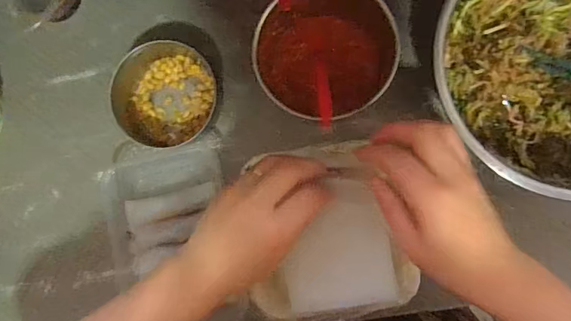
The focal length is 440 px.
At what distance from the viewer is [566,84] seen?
0.400 m

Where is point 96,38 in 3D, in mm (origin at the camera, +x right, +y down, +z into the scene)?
(-198, -128, 457)

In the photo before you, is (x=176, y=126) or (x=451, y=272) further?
(x=176, y=126)

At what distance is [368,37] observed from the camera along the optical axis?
16.28 inches

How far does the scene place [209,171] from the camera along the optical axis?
1.438 ft

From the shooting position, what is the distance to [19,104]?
454 millimetres

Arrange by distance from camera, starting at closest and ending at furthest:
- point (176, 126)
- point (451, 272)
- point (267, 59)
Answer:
point (451, 272)
point (267, 59)
point (176, 126)

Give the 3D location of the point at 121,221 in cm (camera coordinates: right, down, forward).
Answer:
(-15.7, 5.9, 42.2)

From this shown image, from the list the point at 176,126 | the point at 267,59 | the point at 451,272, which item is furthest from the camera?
the point at 176,126

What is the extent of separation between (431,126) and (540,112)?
149 mm

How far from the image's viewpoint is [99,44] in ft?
1.504

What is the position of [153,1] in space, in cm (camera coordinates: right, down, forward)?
(-14.0, -16.8, 46.1)

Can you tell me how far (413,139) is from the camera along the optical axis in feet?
1.037

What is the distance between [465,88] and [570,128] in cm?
10.0

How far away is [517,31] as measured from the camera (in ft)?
1.321

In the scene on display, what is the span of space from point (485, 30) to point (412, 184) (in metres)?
0.198

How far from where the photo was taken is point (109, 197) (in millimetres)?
422

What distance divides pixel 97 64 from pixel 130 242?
19.0cm

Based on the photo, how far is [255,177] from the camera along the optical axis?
0.333m

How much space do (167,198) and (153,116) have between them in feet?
0.276

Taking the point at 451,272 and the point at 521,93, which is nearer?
the point at 451,272

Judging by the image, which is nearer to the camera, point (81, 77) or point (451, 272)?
point (451, 272)

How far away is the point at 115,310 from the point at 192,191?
144 mm
